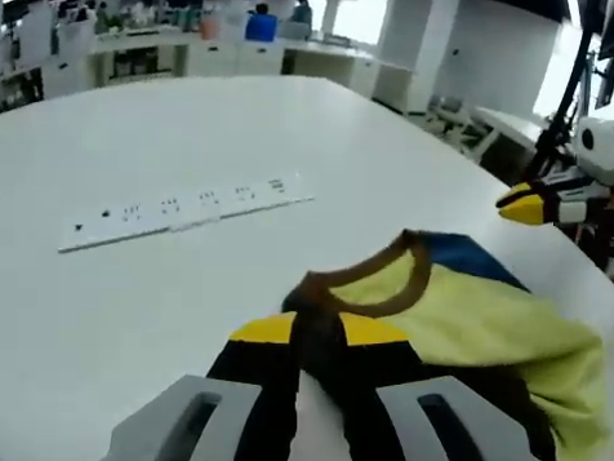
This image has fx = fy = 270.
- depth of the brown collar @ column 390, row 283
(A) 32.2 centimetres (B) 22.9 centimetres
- (B)
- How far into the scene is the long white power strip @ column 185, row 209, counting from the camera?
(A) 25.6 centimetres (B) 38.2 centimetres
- (A)
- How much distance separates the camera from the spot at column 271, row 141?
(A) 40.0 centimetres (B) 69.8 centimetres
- (A)
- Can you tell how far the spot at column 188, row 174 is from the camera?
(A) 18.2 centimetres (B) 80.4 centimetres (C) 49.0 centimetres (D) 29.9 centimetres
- (D)
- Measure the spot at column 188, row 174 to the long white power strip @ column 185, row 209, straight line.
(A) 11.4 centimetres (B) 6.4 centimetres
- (B)
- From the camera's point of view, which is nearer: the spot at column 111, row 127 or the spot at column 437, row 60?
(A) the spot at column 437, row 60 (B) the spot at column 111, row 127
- (B)
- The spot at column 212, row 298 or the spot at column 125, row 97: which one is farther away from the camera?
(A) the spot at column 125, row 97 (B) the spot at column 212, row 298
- (A)
